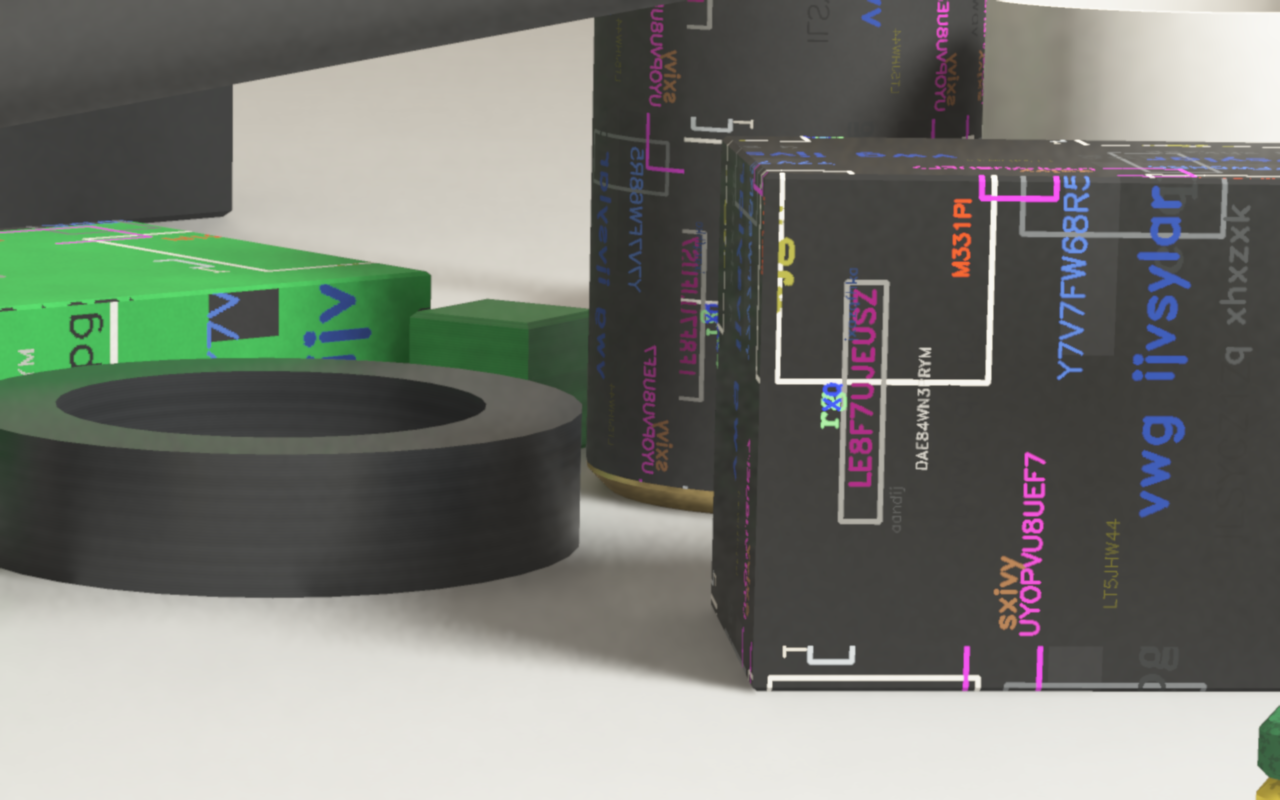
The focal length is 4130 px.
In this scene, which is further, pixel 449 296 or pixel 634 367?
pixel 449 296

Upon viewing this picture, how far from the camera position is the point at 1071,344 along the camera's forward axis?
614 millimetres

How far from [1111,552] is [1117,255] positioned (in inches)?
1.77

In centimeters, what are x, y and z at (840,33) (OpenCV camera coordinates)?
(3.6, -6.6, 74.5)

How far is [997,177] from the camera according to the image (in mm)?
610

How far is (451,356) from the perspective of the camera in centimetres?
82.0

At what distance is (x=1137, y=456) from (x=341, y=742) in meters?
0.128

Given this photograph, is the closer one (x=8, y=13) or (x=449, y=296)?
(x=8, y=13)

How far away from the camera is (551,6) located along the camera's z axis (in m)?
0.600

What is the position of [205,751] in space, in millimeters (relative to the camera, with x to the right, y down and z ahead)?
(-61, 49, 575)

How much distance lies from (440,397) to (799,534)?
154 mm

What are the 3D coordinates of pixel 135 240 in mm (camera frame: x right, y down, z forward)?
(-107, -34, 877)

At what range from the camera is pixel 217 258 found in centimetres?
84.9

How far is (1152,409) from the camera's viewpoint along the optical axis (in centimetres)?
61.7

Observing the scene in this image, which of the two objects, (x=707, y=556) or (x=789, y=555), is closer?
(x=789, y=555)

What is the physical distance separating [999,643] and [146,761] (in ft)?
0.437

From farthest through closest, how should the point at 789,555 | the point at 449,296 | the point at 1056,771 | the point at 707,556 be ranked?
the point at 449,296, the point at 707,556, the point at 789,555, the point at 1056,771

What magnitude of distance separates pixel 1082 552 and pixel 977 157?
65 millimetres

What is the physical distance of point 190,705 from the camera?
0.603m

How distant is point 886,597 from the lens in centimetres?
61.8

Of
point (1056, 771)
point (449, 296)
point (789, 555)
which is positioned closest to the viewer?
point (1056, 771)

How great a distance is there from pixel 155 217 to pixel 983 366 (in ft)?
2.080

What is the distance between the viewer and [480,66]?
6.095ft
